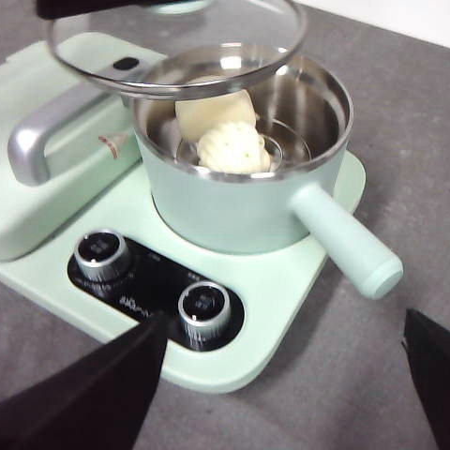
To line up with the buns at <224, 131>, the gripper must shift left.
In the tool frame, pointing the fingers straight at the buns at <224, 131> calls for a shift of 0.05 m left and 0.02 m up.
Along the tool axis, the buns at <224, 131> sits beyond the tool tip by 0.21 m.
